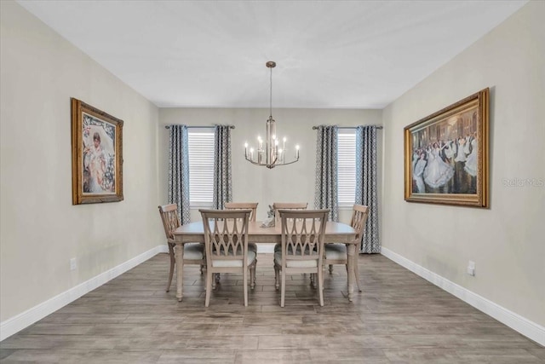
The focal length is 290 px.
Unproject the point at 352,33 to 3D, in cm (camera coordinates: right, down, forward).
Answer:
(79, -146, 284)

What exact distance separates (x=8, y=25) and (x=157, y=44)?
1174 millimetres

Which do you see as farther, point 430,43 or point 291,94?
point 291,94

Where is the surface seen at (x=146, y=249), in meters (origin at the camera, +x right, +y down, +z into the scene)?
(-2.14, 1.14, 4.89)

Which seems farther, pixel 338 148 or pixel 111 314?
pixel 338 148

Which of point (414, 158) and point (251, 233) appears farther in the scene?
point (414, 158)

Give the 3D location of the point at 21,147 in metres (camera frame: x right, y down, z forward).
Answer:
(-2.13, -0.30, 2.45)

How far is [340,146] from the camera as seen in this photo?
18.2 feet

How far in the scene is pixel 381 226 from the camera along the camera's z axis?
5398mm

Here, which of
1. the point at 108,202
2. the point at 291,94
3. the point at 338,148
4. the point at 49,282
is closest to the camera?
the point at 49,282

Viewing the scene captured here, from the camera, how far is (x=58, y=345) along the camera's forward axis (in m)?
2.22

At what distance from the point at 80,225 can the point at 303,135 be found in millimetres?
3803

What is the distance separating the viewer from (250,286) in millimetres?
3459

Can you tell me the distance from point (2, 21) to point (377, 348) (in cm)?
389

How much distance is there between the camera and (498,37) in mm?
2701

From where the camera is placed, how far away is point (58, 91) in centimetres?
289

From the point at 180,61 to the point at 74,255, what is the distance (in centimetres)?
247

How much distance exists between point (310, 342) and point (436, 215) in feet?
7.89

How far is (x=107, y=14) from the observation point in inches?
99.9

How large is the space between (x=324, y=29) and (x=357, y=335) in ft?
9.06

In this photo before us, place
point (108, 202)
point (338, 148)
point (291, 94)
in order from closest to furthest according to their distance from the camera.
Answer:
1. point (108, 202)
2. point (291, 94)
3. point (338, 148)

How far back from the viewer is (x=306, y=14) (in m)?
2.53

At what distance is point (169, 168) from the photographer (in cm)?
536
